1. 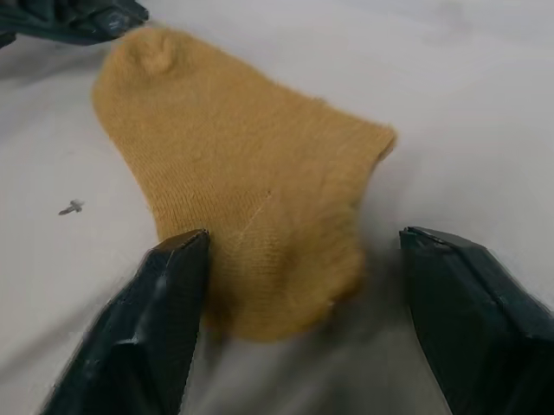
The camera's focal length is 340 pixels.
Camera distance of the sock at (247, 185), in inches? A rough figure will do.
4 inches
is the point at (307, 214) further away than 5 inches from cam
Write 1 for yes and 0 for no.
0
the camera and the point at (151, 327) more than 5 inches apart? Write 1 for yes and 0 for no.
0
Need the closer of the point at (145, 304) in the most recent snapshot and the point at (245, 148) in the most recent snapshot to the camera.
The point at (145, 304) in the most recent snapshot
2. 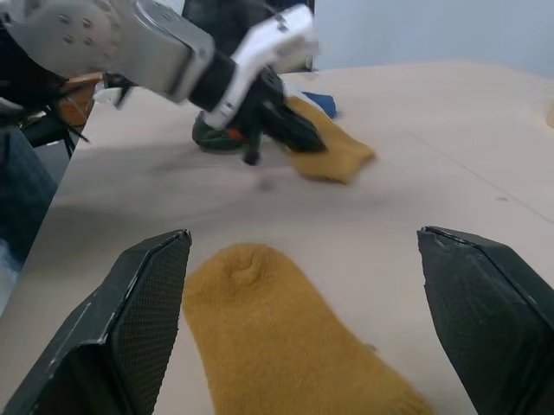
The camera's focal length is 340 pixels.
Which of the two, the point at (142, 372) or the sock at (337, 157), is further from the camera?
The sock at (337, 157)
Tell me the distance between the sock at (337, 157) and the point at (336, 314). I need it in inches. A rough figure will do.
7 inches
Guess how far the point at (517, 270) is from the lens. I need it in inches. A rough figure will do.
3 inches
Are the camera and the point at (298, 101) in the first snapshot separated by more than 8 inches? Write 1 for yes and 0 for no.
0
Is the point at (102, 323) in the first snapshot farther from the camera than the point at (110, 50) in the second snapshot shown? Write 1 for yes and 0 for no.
0
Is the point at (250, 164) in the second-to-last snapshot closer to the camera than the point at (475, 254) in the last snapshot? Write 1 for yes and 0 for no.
0
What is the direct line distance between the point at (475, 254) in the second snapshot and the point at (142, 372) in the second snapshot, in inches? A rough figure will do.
3 inches
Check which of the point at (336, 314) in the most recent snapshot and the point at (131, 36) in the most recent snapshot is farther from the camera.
The point at (131, 36) in the most recent snapshot
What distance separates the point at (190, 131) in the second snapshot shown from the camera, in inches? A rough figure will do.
17 inches
